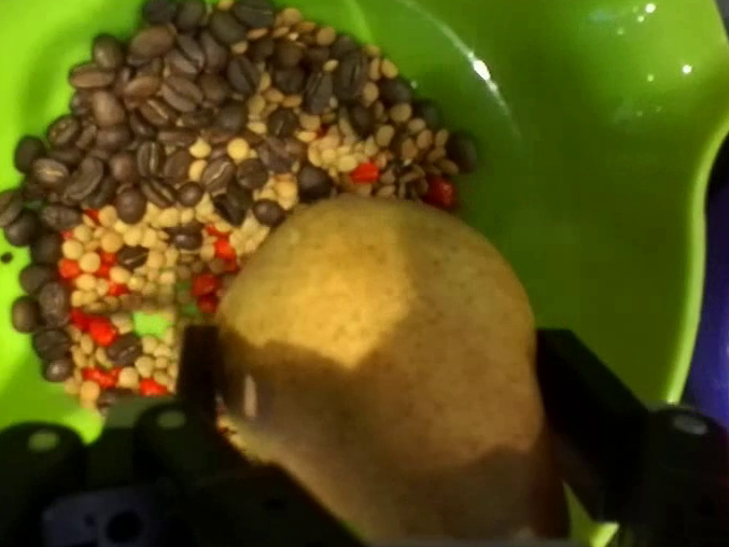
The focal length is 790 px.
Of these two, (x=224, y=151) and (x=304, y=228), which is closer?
(x=304, y=228)

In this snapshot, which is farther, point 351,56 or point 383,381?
point 351,56

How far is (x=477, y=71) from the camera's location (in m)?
0.202

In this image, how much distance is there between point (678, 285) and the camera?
0.578 feet

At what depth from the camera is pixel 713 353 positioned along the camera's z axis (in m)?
0.234

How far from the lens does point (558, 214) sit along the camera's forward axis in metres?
0.202

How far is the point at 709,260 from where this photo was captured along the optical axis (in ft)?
0.811

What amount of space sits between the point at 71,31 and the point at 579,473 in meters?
0.151

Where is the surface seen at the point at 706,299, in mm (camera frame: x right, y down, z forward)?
(94, 8, 240)

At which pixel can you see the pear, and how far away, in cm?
(381, 331), 14.6 cm

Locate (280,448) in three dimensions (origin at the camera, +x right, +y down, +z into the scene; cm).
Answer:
(-1.6, 3.3, 14.7)

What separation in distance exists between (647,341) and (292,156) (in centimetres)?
9.5

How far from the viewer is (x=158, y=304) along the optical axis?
0.705ft

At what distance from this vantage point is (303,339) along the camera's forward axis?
14.7 cm

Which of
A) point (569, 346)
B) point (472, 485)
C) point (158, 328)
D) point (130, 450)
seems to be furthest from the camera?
point (158, 328)

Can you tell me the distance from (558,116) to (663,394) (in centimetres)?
6.6

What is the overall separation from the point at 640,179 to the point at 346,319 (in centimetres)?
7.6

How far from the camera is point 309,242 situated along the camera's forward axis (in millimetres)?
160
